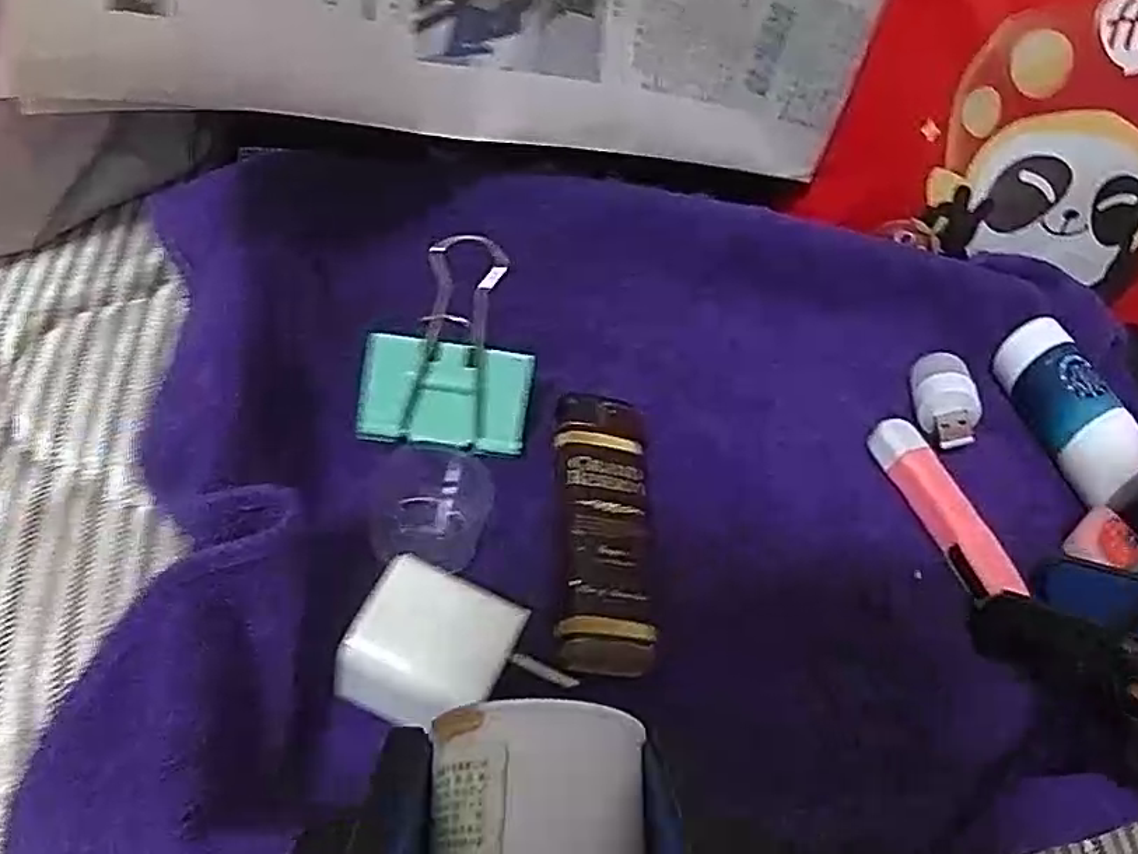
<question>Scanning sideways across the image, starting from which edge, right or left, would the red panda bag at x=1109, y=11 turn up later?</question>
<answer>left</answer>
<question>So that the arms' paths don't cross, which object should the left-hand arm in the image handle, the white charger cube at x=427, y=641 or the dark brown tube?</question>
<answer>the white charger cube</answer>
<question>Drag the purple towel at x=760, y=573 horizontally toward the nearest side edge of the frame. Which of its sides is at the front, left or right?</question>
<answer>right</answer>
<question>With y pointing up, when moving the mouse from the white charger cube at x=427, y=641 to the white pill bottle at x=541, y=846, is the vertical offset negative or positive?</question>
<answer>negative</answer>
<question>Which side of the purple towel at x=760, y=573 do I nudge, right or left, so it ends up farther from the middle of the image?</question>
<answer>left</answer>
